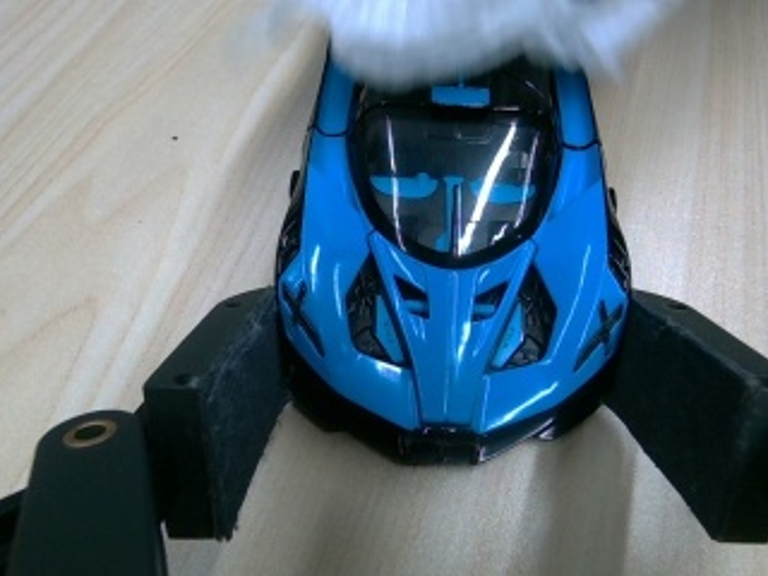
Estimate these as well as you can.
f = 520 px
The straight-line distance between the blue toy car at column 454, row 262 and the white wipe at column 406, row 42 is forty-nine millimetres.
To grasp the blue toy car, the gripper must open about sixty millimetres.
